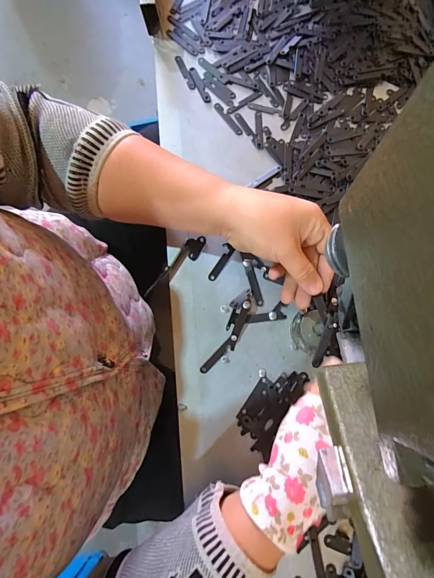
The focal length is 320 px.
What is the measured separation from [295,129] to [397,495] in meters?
0.383

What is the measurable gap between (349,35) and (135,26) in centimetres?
147.5

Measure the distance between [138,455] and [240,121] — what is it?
446mm

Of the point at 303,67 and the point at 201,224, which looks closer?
the point at 201,224

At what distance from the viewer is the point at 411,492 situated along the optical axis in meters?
0.109

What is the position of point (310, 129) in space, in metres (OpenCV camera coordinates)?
(0.117, -0.195, 0.377)

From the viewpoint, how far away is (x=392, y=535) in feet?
0.327

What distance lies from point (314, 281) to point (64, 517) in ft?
0.851

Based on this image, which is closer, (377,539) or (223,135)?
(377,539)

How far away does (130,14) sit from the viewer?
147.2 centimetres

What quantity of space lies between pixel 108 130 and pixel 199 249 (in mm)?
140

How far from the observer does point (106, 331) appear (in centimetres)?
33.1

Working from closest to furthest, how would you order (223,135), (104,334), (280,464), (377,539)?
1. (377,539)
2. (280,464)
3. (104,334)
4. (223,135)

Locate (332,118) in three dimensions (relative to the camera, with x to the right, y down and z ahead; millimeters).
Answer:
(145, -211, 376)

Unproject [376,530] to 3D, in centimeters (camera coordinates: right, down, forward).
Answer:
(5.4, 8.0, 10.2)

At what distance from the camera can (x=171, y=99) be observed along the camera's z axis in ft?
1.319

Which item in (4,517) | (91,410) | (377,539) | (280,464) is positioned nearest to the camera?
(377,539)

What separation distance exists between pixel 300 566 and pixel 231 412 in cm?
15.3

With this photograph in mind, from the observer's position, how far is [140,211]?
31.3 cm

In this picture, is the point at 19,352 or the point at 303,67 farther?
the point at 303,67

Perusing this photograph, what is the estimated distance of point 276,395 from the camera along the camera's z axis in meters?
0.328

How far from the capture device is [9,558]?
195 mm

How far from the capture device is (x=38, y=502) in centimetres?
22.0
